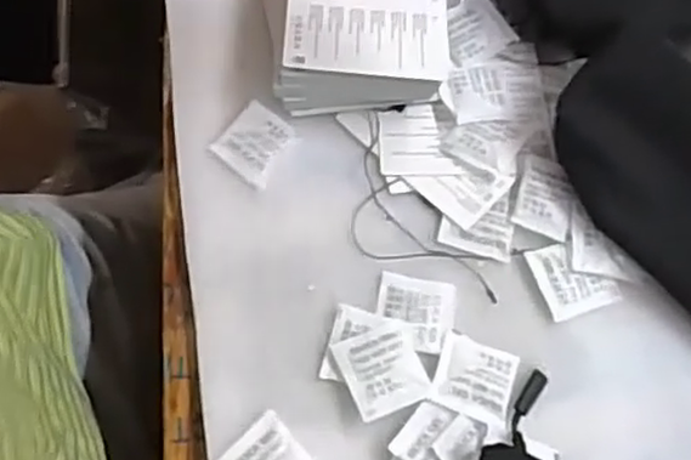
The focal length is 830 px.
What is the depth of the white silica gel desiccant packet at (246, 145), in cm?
48.1
